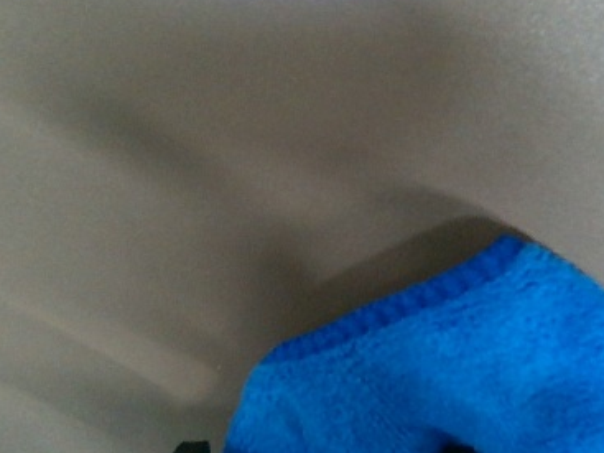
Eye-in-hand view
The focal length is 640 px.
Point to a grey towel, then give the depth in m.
No grey towel in view, so I can't say.
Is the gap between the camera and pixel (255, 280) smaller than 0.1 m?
No.
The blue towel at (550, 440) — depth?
About 0.138 m from the camera.
